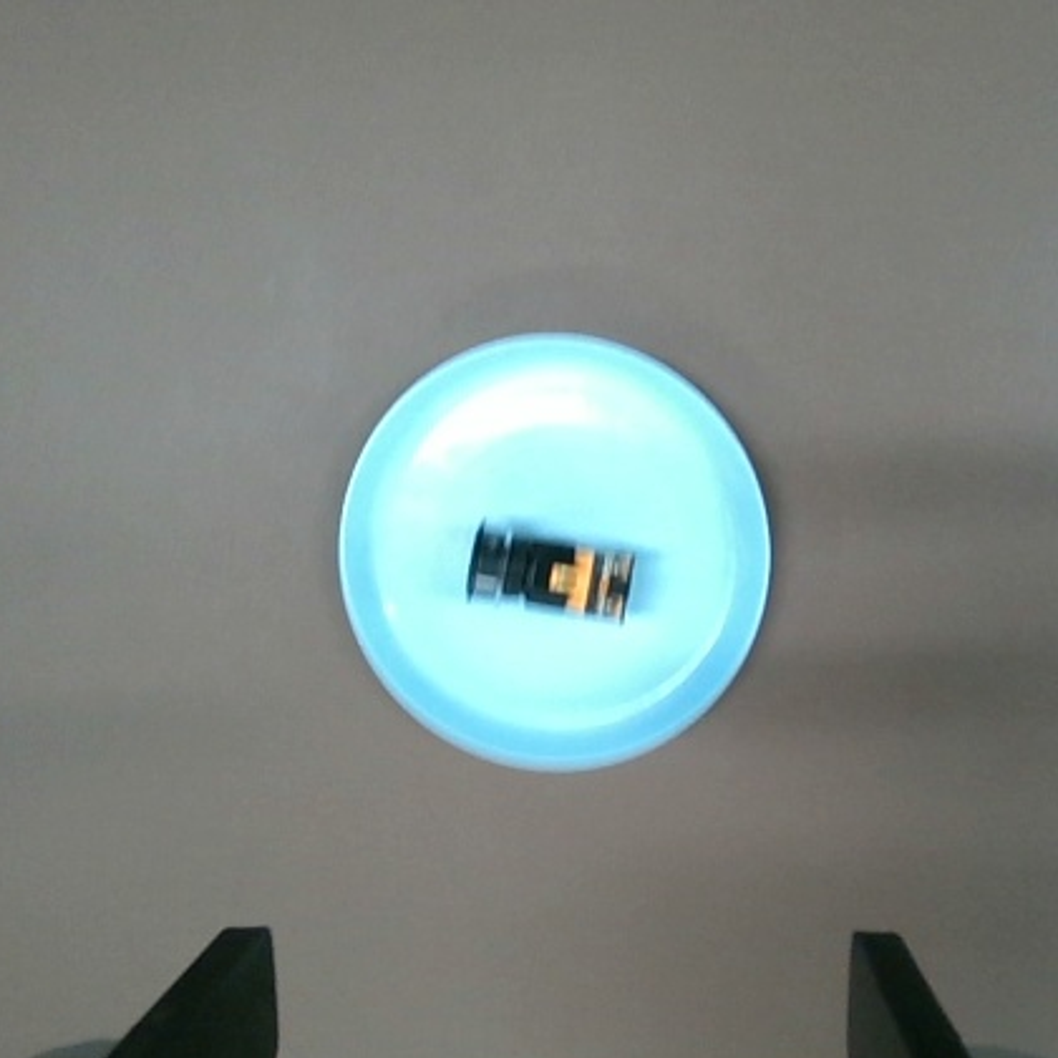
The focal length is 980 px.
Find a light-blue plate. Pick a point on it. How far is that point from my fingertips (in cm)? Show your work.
Where the fingertips would meet: pixel (561, 984), depth ~ 16.4 cm
Light-blue plate: pixel (573, 439), depth ~ 42.1 cm
Forward = object depth - fingertip depth = 42.1 - 16.4 = 25.7 cm
Right of the fingertips ~ -1.1 cm
Down from the fingertips ~ -13.8 cm
Straight-line distance = sqrt(forward**2 + right**2 + down**2) = sqrt(25.7**2 + (-1.1)**2 + (-13.8)**2) = 29.2 cm
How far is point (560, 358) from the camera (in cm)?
41.0
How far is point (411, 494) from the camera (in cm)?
42.7
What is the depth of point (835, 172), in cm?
40.0
